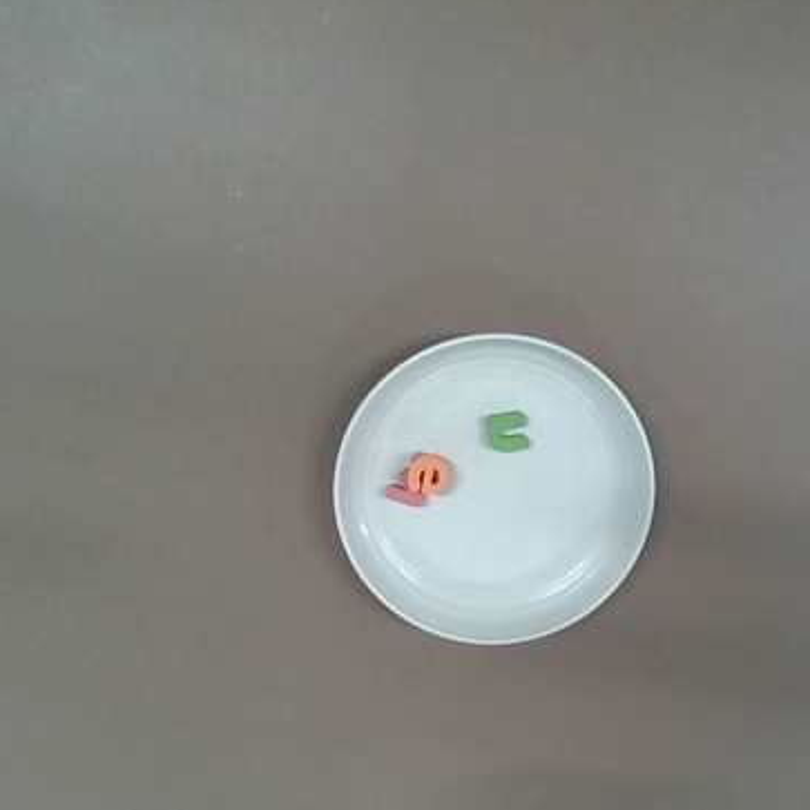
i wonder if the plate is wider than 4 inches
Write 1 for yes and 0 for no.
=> 1
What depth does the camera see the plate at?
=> I'd estimate 22.5 inches.
